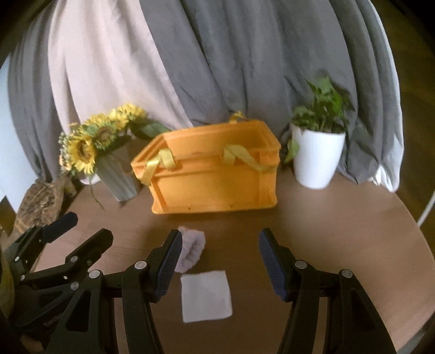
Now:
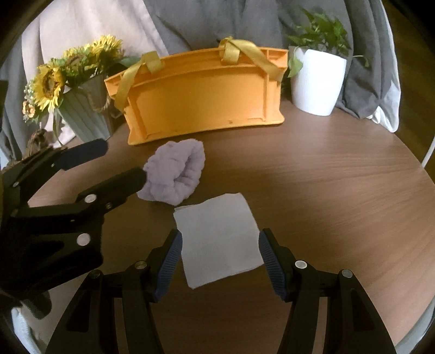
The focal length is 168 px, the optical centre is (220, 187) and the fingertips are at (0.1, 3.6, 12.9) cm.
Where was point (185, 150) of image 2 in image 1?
[191, 237]
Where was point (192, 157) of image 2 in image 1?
[195, 242]
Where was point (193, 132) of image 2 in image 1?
[203, 211]
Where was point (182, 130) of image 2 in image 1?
[194, 209]
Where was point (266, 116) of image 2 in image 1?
[260, 202]
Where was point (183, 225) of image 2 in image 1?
[186, 285]
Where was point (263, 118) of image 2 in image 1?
[258, 203]
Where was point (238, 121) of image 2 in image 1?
[237, 206]
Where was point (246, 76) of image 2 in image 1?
[242, 173]
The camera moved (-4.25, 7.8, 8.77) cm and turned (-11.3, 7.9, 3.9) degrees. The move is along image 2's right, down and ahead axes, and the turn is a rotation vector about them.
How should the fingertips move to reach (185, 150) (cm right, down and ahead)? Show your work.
In image 1: (191, 237)
Lens distortion: too large to triangulate
Estimated depth ≈ 17.1 cm
Right of the camera = (x − centre x) × depth ÷ focal length = (185 − 220) × 17.1 ÷ 168 = -3.6 cm
Down from the camera = (y − centre y) × depth ÷ focal length = (150 − 187) × 17.1 ÷ 168 = -3.8 cm
From the fingertips = (right, down, depth) − fingertips = (-3.6, -3.8, 17.1) − (0.1, 3.6, 12.9) = (-3.7, -7.4, 4.2) cm
Would the fingertips close on that exact spot? no
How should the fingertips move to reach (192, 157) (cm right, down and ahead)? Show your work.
In image 1: (195, 242)
Lens distortion: too large to triangulate
Estimated depth ≈ 18.4 cm
Right of the camera ≈ -3.2 cm
Down from the camera ≈ -3.4 cm
From the fingertips = (right, down, depth) − fingertips = (-3.2, -3.4, 18.4) − (0.1, 3.6, 12.9) = (-3.3, -7.0, 5.5) cm
Would the fingertips close on that exact spot? no
